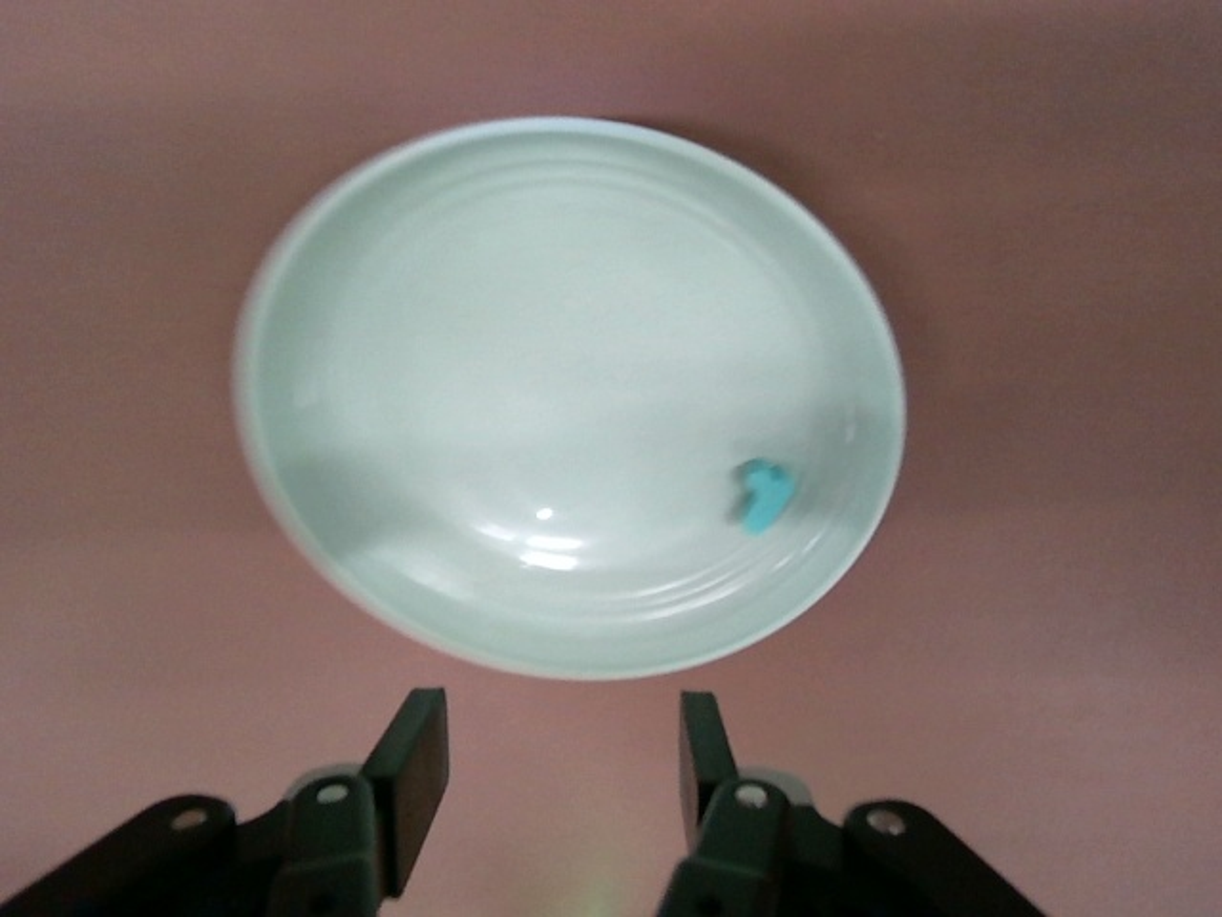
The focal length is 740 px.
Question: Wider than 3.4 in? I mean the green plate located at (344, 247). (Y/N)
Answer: Y

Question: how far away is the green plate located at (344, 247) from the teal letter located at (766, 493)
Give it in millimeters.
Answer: 154 mm

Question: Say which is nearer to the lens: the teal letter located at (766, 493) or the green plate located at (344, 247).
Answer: the green plate

